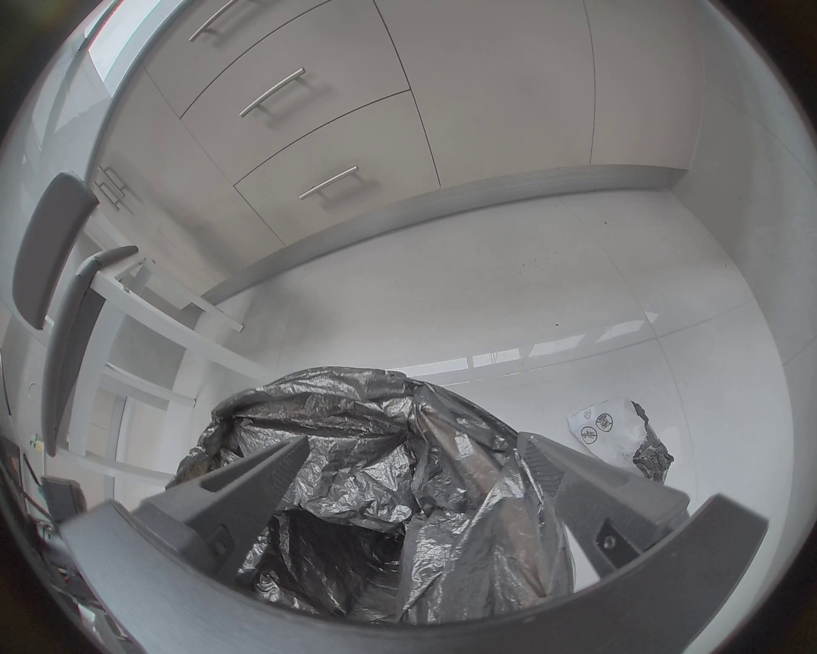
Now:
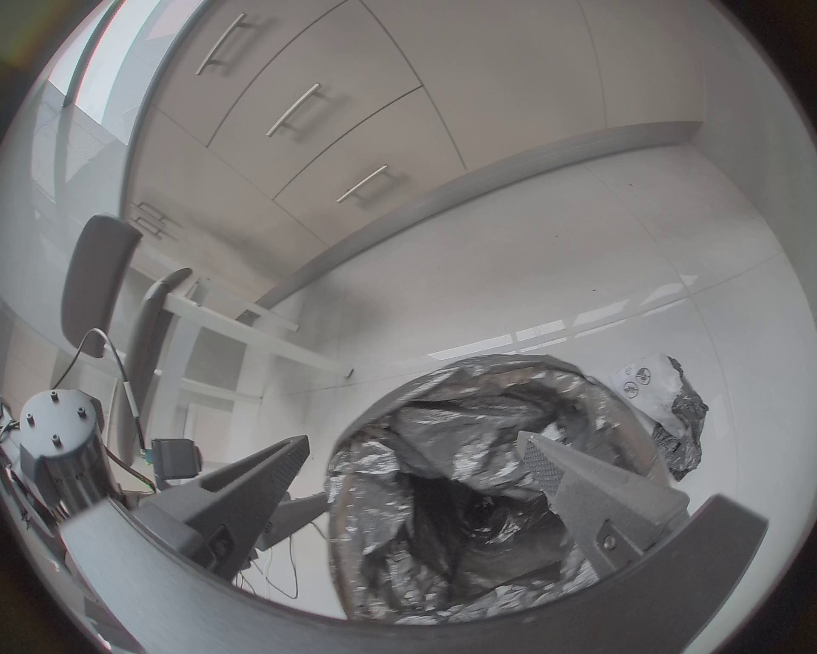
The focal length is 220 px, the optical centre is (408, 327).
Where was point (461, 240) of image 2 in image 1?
[423, 257]
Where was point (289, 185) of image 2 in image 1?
[253, 172]
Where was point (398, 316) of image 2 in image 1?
[346, 329]
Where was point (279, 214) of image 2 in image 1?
[238, 202]
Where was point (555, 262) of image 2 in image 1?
[518, 290]
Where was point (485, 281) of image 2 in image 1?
[442, 303]
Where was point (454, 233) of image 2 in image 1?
[417, 249]
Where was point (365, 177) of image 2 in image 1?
[333, 176]
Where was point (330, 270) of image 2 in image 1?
[285, 271]
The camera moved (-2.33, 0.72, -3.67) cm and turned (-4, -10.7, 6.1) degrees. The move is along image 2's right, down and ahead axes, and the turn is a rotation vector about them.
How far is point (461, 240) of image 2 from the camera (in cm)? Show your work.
Match in image 1: (423, 257)
Lens distortion: small
Corrected for the turn = (423, 257) rotated by (4, 10.7, -6.1) degrees = (457, 234)
Disparity in y = 234 - 240 = -6 px, too small to triangulate
Depth ~ 53.1 cm
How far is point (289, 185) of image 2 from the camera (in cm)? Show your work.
Match in image 1: (253, 172)
Lens distortion: too large to triangulate
Depth ~ 45.1 cm
